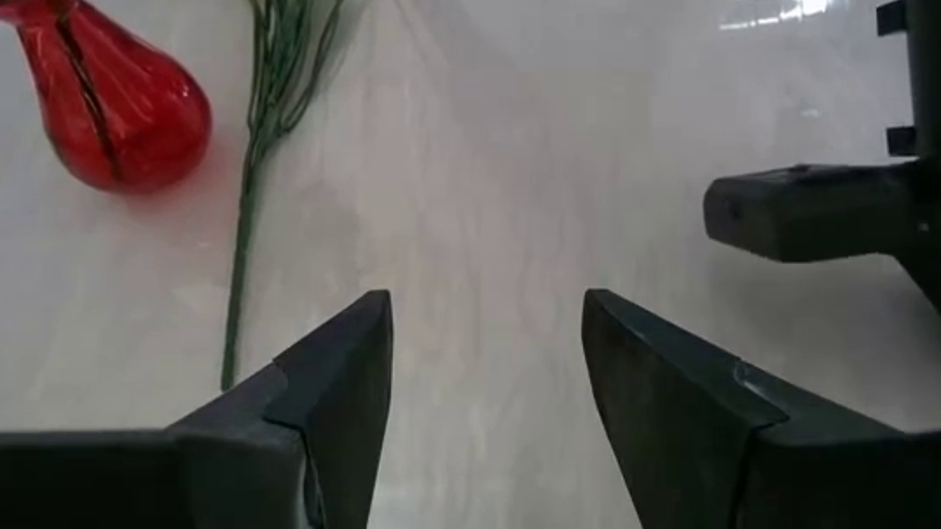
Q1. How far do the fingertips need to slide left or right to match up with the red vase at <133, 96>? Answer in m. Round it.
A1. 0.13 to the left

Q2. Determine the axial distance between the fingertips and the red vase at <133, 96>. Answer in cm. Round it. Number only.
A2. 14

